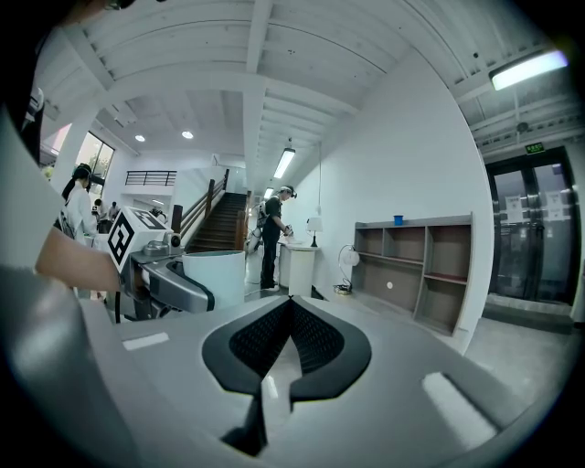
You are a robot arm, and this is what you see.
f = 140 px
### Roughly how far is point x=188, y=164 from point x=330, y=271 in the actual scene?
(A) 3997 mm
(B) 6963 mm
(A)

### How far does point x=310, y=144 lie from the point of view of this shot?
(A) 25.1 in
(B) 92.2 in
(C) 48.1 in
(B)

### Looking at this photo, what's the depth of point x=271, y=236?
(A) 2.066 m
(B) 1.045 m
(A)

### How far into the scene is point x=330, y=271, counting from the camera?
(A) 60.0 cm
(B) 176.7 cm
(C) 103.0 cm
(B)

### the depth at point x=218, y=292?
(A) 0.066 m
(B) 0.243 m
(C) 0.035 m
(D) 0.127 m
(D)

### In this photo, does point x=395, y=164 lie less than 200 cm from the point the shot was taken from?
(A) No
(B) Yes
(B)

